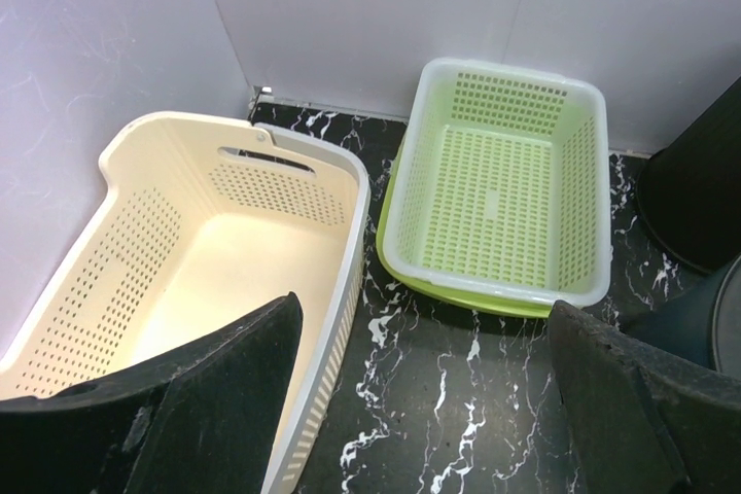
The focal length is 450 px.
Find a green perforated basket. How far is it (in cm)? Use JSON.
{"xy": [495, 221], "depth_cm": 64.4}
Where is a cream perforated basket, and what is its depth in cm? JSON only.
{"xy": [225, 226], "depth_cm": 61.3}
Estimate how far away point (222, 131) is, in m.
0.468
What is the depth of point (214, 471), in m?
0.090
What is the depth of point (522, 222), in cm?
64.6
